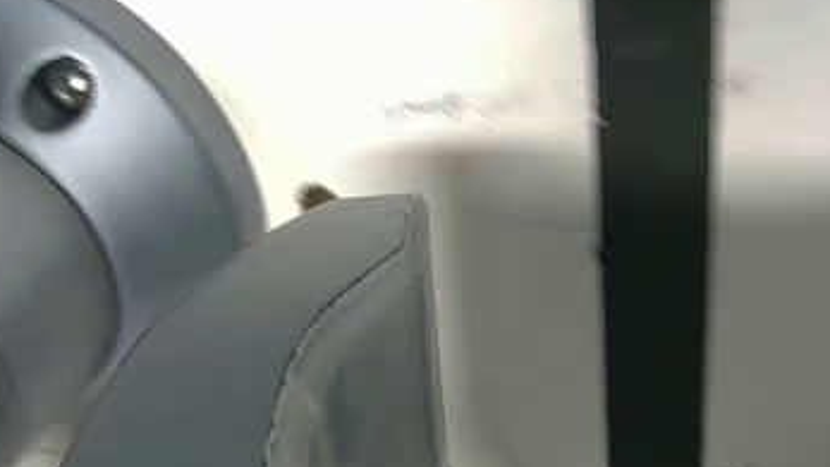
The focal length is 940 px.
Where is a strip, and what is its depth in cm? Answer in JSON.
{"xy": [647, 96], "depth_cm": 15.4}
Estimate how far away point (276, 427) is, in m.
0.08
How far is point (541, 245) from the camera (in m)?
0.17
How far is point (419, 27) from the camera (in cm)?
15.6
